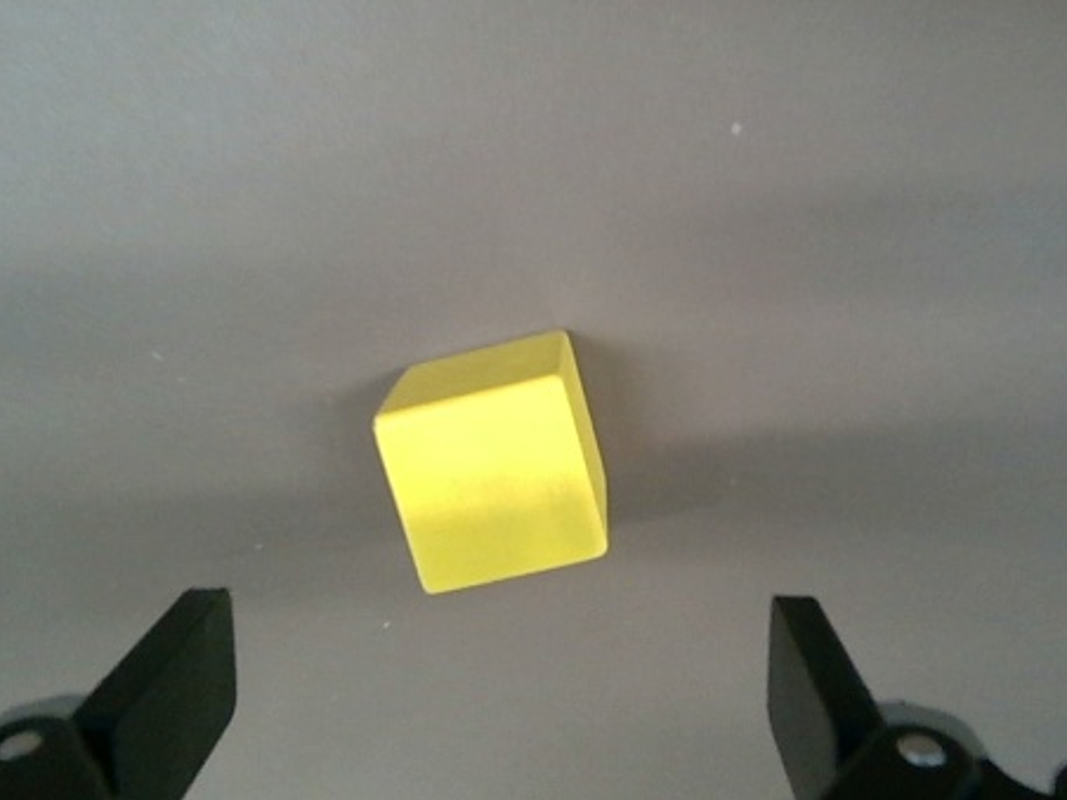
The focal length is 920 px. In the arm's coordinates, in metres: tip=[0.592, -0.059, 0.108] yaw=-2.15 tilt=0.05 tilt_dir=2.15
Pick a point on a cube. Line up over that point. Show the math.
Cube: at (492, 463)
Going straight down, the gripper lands at: (529, 487)
Error right in the picture ≈ -0.009 m
Error up in the picture ≈ 0.006 m
Picture right, in the arm's axes = (cos(yaw), sin(yaw)) = (cos(-2.15), sin(-2.15)) = (-0.547, -0.837)
Picture up, in the arm's axes = (-sin(yaw), cos(yaw)) = (0.837, -0.547)
Move = error right × picture right + error up × picture up = -0.009 × (-0.547, -0.837) + 0.006 × (0.837, -0.547) = (0.010, 0.004) m
New position = tip + move = (0.592, -0.059) + (0.010, 0.004) = (0.602, -0.055) m
Length of the move = √(0.010² + 0.004²) = 0.011 m
Lined up already (within 0.02 m)? 0.011 < 0.02, so yes
